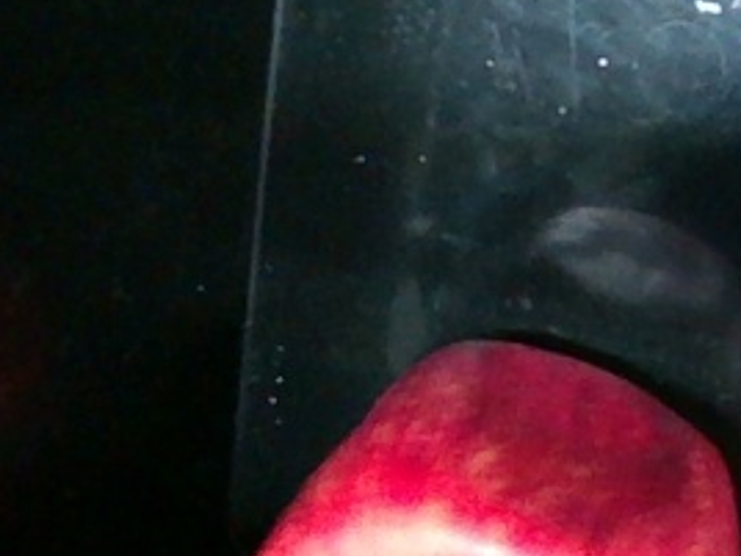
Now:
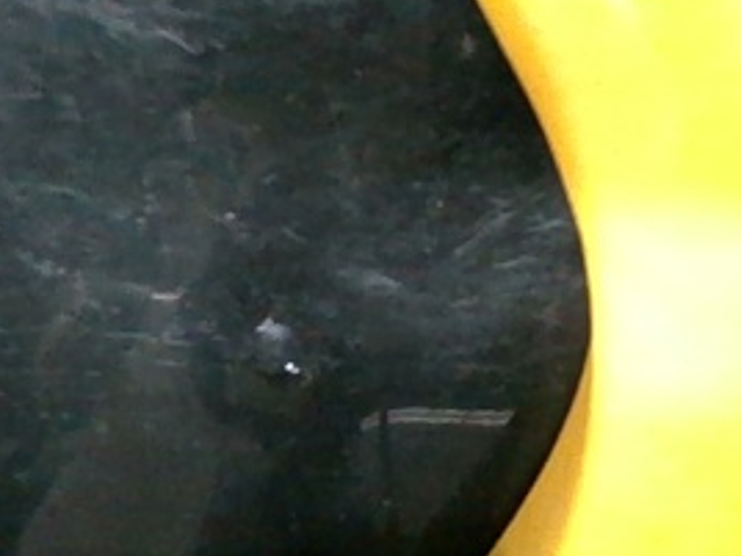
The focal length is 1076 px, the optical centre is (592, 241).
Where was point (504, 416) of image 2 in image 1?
out of view
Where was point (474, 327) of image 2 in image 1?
out of view
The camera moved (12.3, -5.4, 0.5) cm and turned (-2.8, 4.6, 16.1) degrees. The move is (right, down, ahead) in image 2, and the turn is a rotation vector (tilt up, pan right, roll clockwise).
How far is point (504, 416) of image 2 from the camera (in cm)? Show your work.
In image 1: out of view, so can't triangulate
Estimated depth ~ 15.2 cm
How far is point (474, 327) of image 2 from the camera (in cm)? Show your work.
In image 1: out of view, so can't triangulate
Estimated depth ~ 14.7 cm
